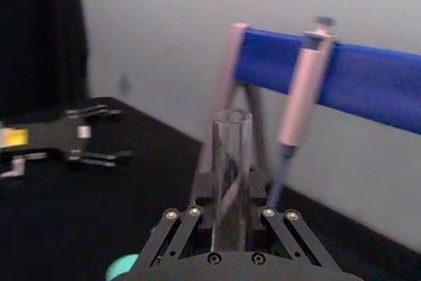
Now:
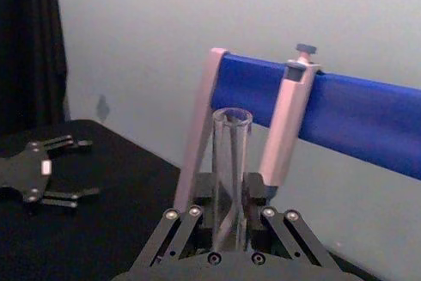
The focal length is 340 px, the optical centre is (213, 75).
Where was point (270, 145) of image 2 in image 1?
[290, 109]
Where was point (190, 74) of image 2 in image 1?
[210, 51]
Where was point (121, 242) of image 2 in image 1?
[151, 203]
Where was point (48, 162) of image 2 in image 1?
[85, 128]
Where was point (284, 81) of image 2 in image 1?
[304, 50]
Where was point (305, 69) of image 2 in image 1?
[323, 39]
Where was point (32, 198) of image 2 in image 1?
[73, 158]
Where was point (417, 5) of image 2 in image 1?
out of view
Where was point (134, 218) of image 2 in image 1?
[161, 183]
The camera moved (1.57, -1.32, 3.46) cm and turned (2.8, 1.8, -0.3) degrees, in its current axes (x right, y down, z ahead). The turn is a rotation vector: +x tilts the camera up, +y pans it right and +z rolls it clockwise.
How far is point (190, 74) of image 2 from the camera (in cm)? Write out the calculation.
In image 1: (210, 51)
Lens distortion: small
With the camera's turn undone = (210, 51) rotated by (-2.8, -1.8, 0.3) degrees = (199, 68)
Parallax in x = 199 − 190 = 9 px, too small to triangulate
Estimated depth ≈ 62.4 cm
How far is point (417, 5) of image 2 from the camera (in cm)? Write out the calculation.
In image 1: out of view, so can't triangulate
Estimated depth ≈ 35.8 cm
